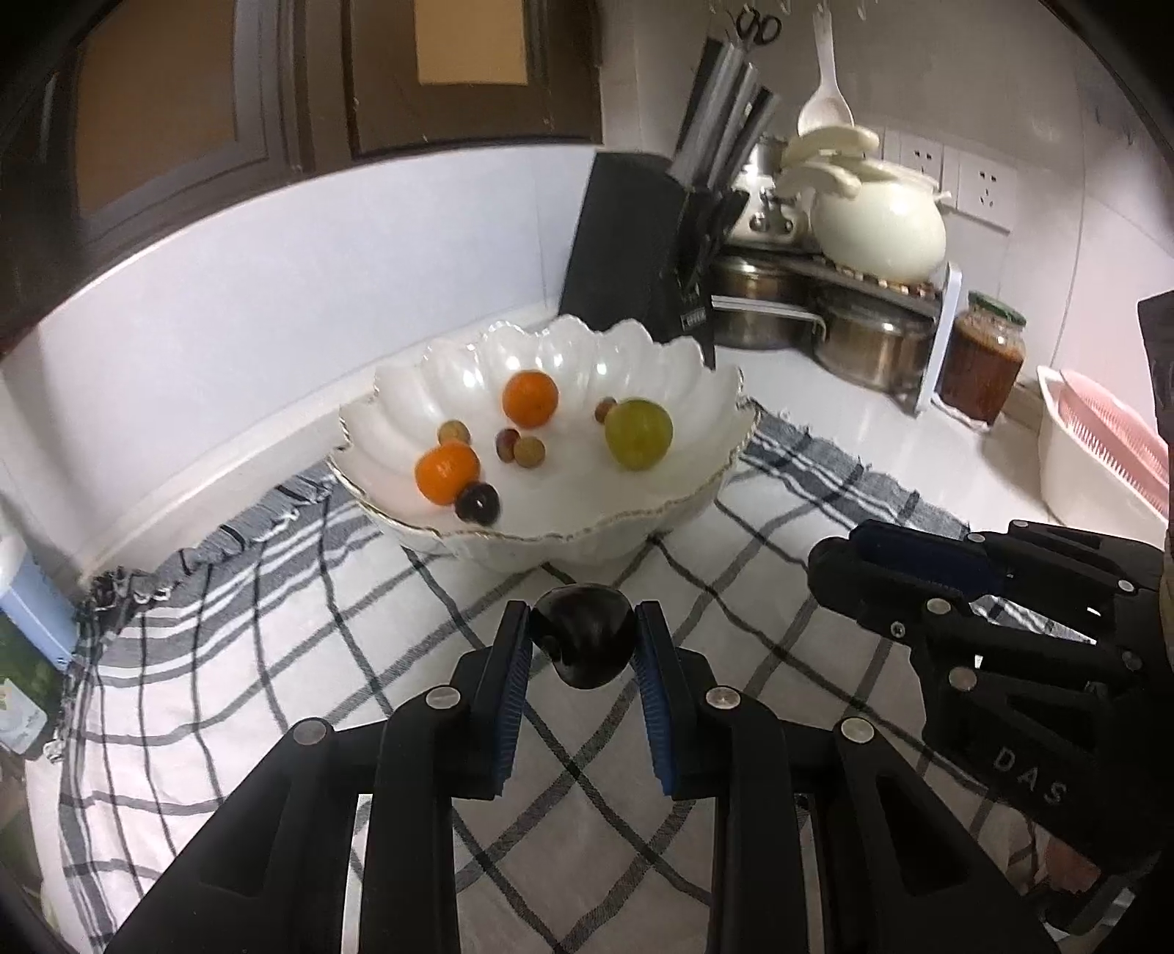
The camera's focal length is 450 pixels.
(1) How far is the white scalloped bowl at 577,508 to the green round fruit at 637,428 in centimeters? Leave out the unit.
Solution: 6.7
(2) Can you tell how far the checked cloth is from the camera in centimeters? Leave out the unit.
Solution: 24.1
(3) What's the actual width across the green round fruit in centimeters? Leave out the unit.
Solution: 4.6
